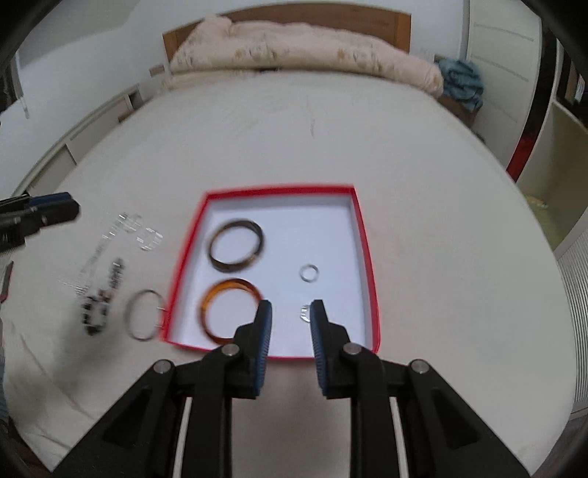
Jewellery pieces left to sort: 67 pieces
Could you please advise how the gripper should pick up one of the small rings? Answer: Gently, pinching its band.
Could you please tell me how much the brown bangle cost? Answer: I'm sorry, but the price of the bangle can't be told from a photo.
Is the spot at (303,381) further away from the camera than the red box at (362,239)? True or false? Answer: False
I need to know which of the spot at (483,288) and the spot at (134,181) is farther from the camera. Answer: The spot at (134,181)
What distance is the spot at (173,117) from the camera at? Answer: 67cm
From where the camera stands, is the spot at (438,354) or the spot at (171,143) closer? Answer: The spot at (438,354)
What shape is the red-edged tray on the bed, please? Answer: The tray is roughly square.
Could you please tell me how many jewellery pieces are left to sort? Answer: 67 pieces
